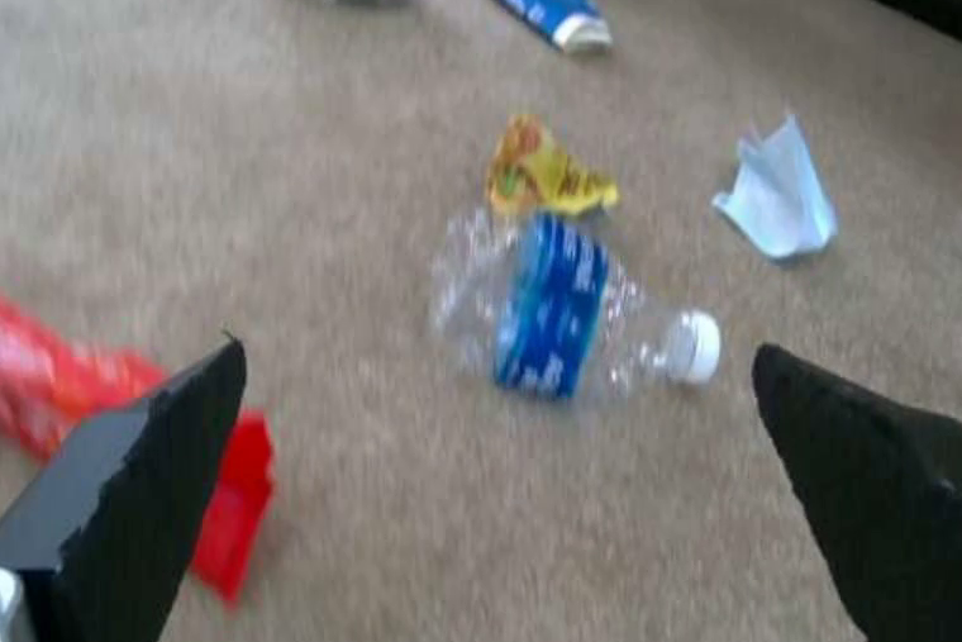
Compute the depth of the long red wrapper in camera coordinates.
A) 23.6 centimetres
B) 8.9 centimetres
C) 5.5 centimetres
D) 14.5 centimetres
A
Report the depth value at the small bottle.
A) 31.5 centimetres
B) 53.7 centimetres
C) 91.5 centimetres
A
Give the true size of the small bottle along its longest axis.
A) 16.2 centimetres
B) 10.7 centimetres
A
